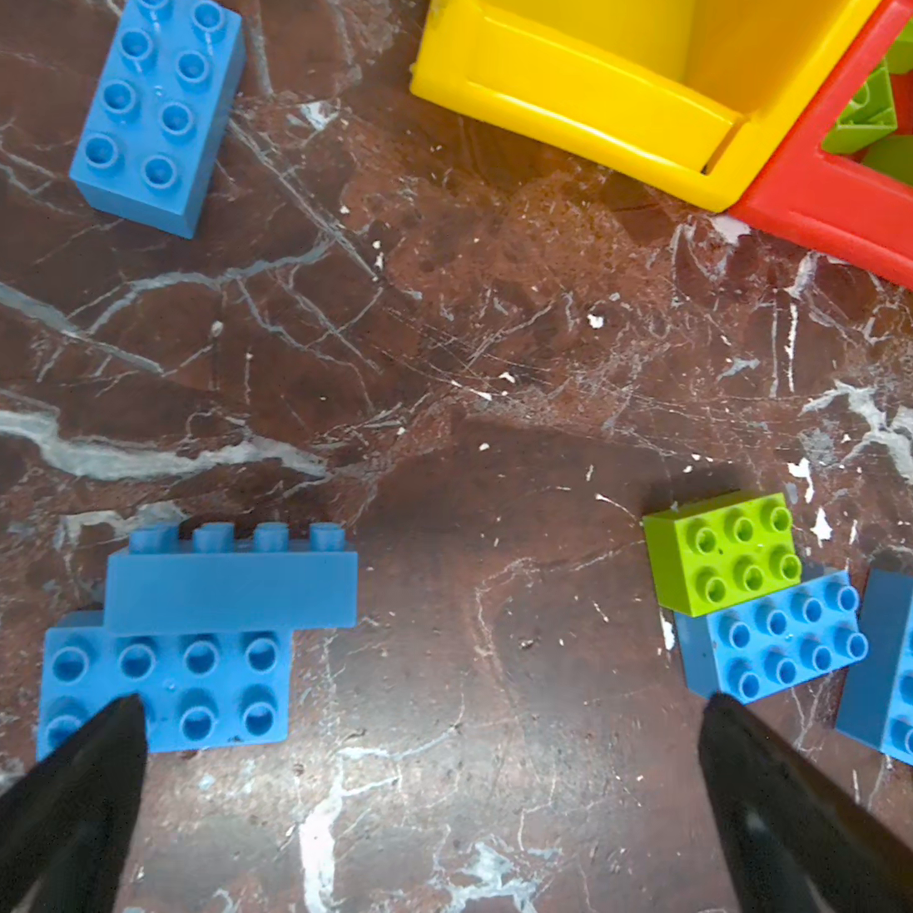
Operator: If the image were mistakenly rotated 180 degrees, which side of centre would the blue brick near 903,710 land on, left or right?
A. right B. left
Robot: B
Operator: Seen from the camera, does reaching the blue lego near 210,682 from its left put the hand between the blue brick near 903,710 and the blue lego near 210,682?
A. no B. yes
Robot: A
